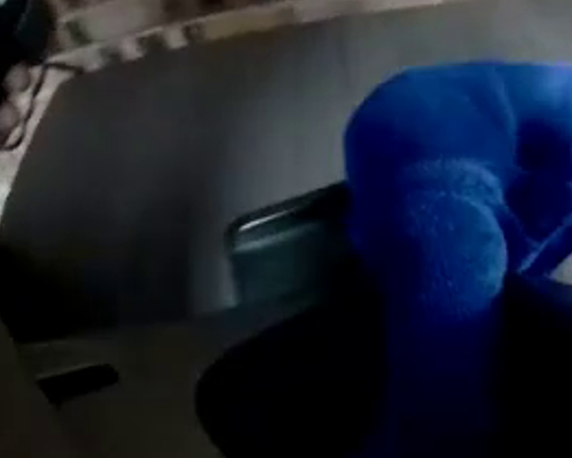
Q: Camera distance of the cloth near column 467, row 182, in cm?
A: Around 8.7 centimetres.
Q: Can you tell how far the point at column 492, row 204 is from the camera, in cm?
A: Around 8.6 centimetres.
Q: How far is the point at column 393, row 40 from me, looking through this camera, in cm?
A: Around 27.2 centimetres.
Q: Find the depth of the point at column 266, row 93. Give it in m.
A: Around 0.289 metres.
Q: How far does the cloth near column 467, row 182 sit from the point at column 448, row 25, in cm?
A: Around 27.7 centimetres.
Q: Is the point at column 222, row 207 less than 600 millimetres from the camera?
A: Yes.
